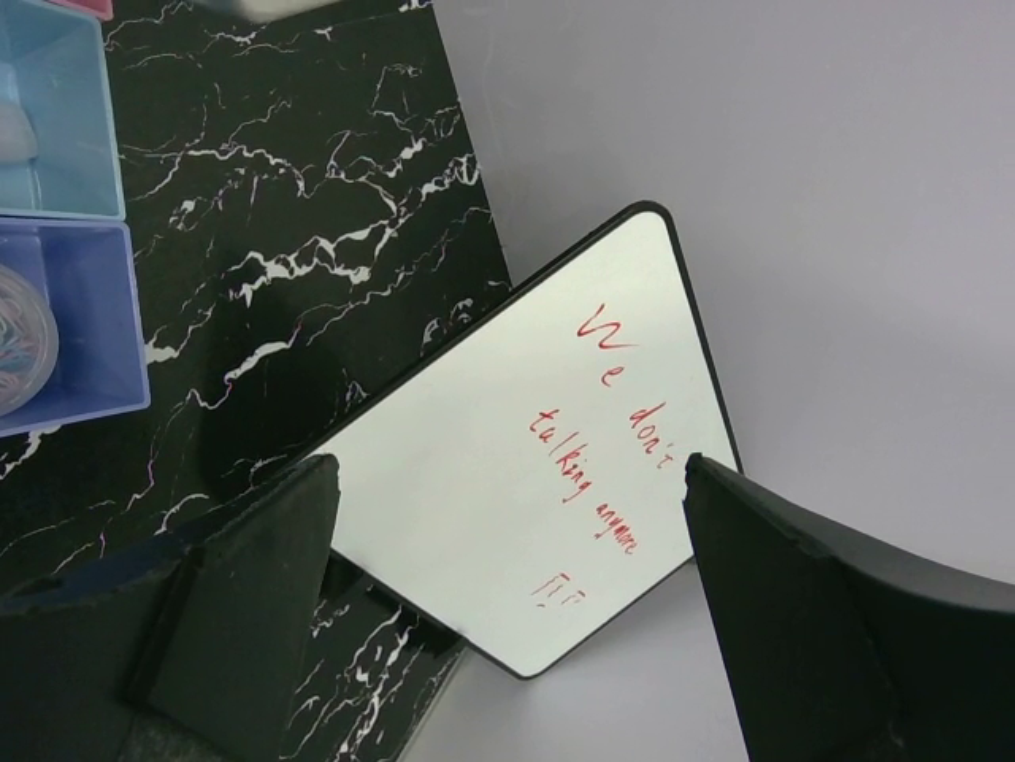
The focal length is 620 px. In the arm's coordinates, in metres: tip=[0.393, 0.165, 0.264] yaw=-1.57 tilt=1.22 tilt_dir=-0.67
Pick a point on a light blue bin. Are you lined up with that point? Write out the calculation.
Light blue bin: pixel (51, 43)
Going straight down, the gripper lands at: (33, 421)
Offset right in the image ≈ -0.006 m (measured parallel to the ground, though from here the point appears right of the landing spot)
Offset up in the image ≈ 0.152 m
Image right, in the arm's axes = (cos(yaw), sin(yaw)) = (cos(-1.57), sin(-1.57)) = (0.001, -1.000)
Image up, in the arm's axes = (-sin(yaw), cos(yaw)) = (1.000, 0.001)
Move = offset right × image right + offset up × image up = -0.006 × (0.001, -1.000) + 0.152 × (1.000, 0.001) = (0.152, 0.006) m
New position = tip + move = (0.393, 0.165) + (0.152, 0.006) = (0.545, 0.171) m
Length of the move = √(0.152² + 0.006²) = 0.152 m
Lined up (within 0.02 m)? 0.152 ≥ 0.02, so no
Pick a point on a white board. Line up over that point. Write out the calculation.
White board: pixel (513, 483)
Going straight down, the gripper lands at: (33, 421)
Offset right in the image ≈ 0.256 m
Offset up in the image ≈ -0.062 m
Image right, in the arm's axes = (cos(yaw), sin(yaw)) = (cos(-1.57), sin(-1.57)) = (0.001, -1.000)
Image up, in the arm's axes = (-sin(yaw), cos(yaw)) = (1.000, 0.001)
Move = offset right × image right + offset up × image up = 0.256 × (0.001, -1.000) + (-0.062) × (1.000, 0.001) = (-0.062, -0.256) m
New position = tip + move = (0.393, 0.165) + (-0.062, -0.256) = (0.331, -0.091) m
Length of the move = √((-0.062)² + (-0.256)²) = 0.263 m
Lined up already (within 0.02 m)? 0.263 ≥ 0.02, so no
